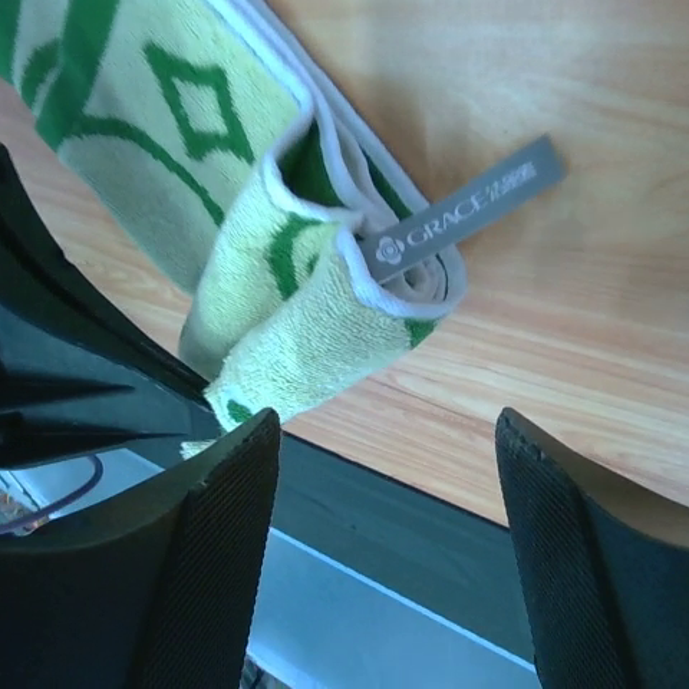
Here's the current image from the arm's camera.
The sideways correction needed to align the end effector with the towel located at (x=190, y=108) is 7.1 cm left.
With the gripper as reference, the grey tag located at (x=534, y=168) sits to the right.
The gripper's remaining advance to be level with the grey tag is 4.8 cm.
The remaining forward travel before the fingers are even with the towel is 10.9 cm.
